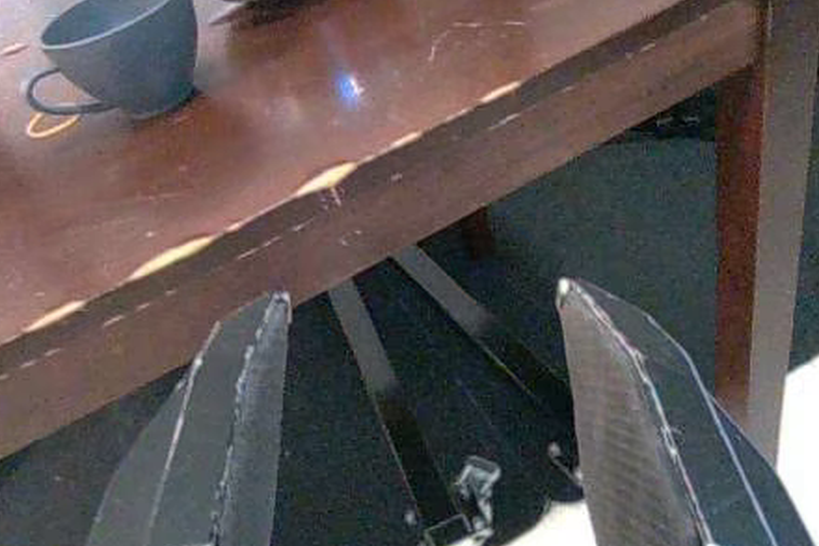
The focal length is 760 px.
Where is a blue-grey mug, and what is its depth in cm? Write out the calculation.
Location: (123, 43)
Edge pixels: (42, 40), (196, 47)
Size in pixels = √((196 - 42)² + (47 - 40)²) = 154 px
True size ≈ 9.2 cm
Distance from the camera = focal length × true size / size in pixels = 760 × 9.2 / 154 = 45.4 cm
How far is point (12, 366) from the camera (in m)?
0.327
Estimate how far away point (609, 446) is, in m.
0.088
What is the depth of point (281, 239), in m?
0.348
